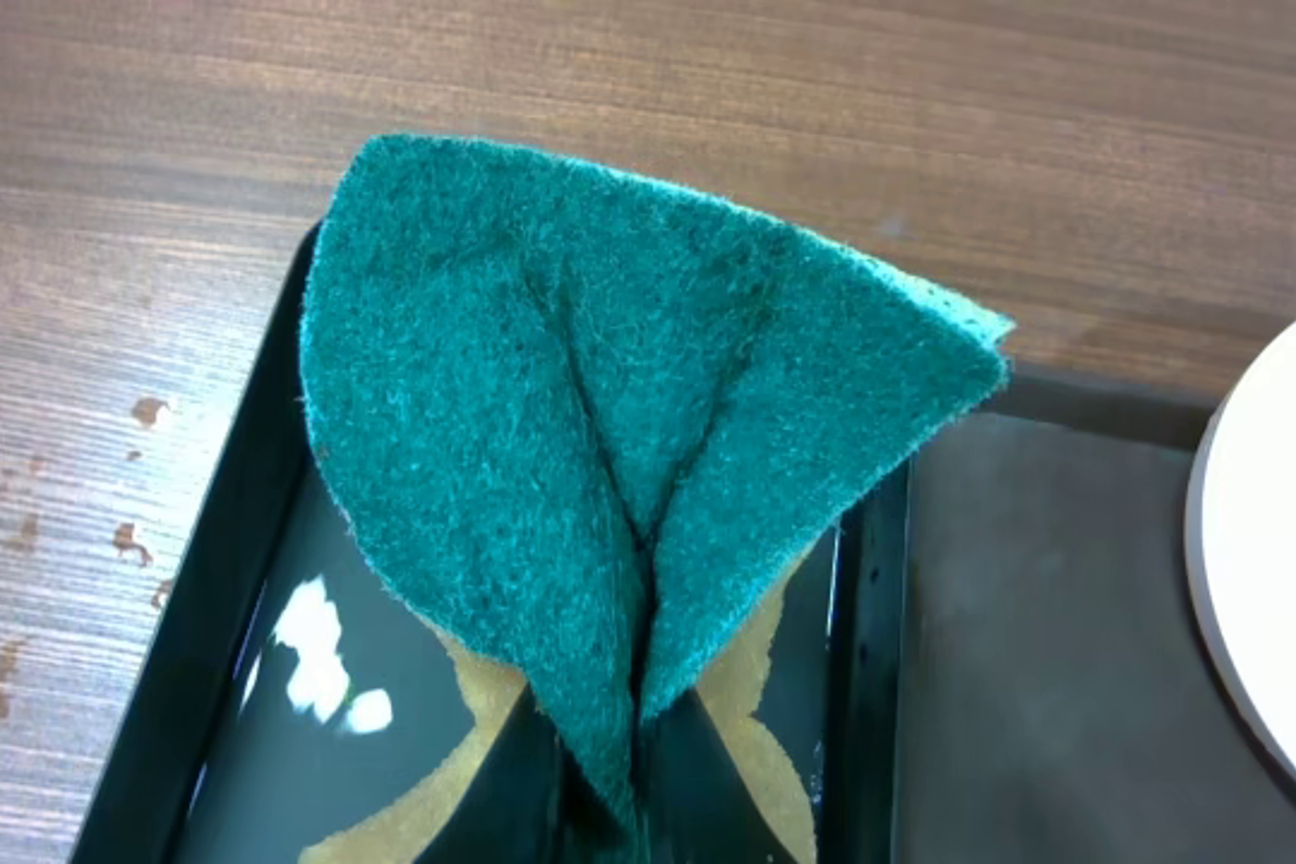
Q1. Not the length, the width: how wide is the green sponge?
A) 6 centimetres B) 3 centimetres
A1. A

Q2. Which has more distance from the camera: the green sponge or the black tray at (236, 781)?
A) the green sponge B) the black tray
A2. B

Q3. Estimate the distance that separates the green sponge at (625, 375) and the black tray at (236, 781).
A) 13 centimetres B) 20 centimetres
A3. B

